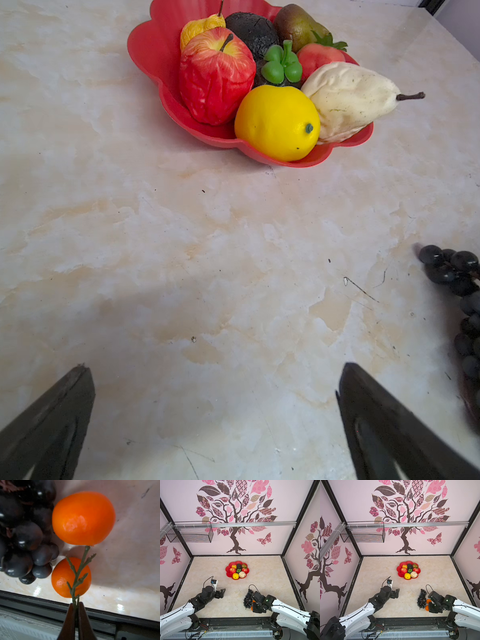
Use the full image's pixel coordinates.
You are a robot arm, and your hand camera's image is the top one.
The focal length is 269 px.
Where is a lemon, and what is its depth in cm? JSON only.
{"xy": [278, 122], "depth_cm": 21.3}
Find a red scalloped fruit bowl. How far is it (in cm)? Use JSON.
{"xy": [153, 41], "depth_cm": 26.2}
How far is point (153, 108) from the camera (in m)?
0.28
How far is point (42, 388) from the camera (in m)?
0.16
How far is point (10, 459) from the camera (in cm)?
6.0
